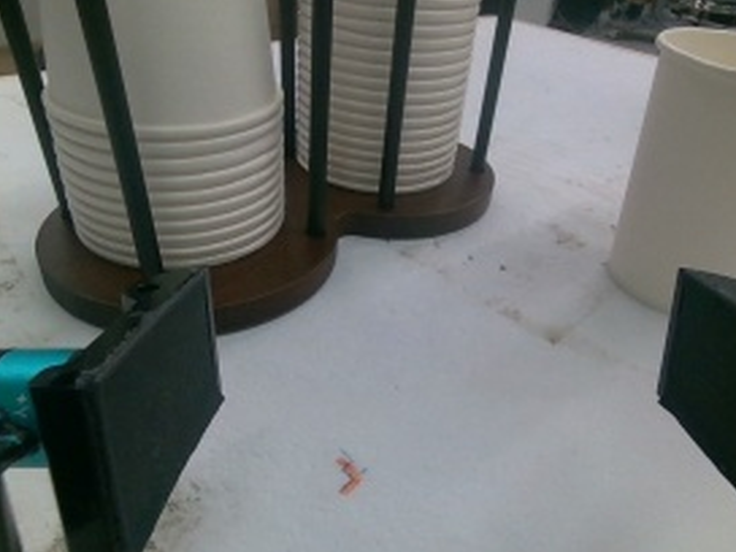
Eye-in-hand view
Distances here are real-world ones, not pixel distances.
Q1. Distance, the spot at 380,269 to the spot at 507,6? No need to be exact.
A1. 5 in

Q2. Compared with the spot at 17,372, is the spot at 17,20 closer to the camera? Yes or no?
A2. no

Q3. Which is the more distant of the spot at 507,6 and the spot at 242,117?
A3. the spot at 507,6

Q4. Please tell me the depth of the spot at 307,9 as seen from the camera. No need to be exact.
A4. 9 in

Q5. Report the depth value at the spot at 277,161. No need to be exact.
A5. 8 in

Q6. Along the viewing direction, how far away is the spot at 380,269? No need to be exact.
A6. 9 in

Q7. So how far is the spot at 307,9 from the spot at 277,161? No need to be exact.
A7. 3 in

